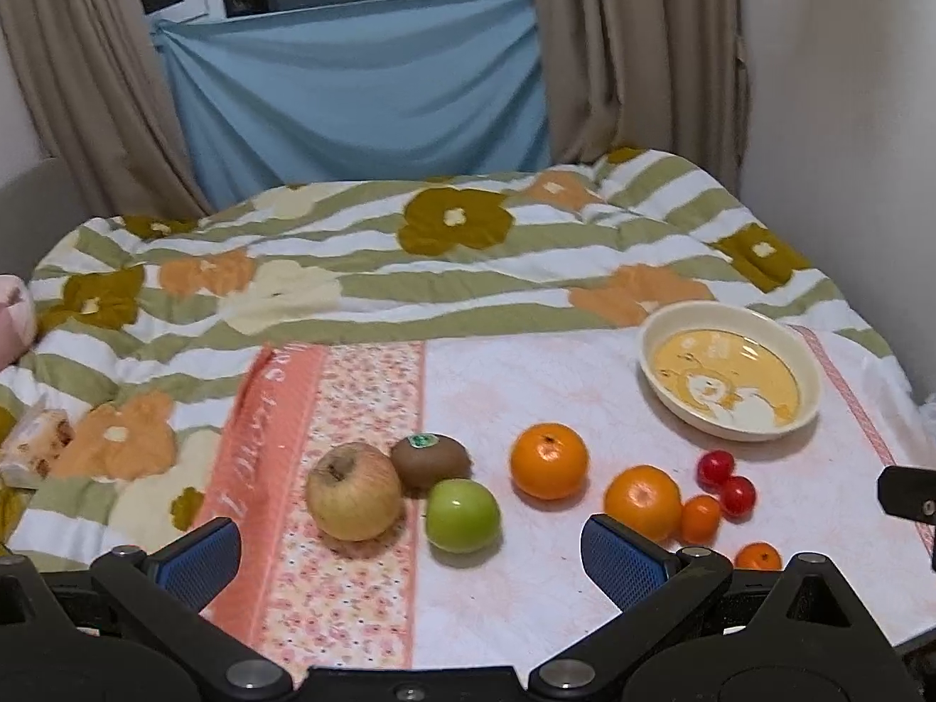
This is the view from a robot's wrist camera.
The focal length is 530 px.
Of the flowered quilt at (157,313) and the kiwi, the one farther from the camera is the flowered quilt.
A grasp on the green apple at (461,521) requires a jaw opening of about 52mm.
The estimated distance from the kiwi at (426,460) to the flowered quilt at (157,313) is 872mm.
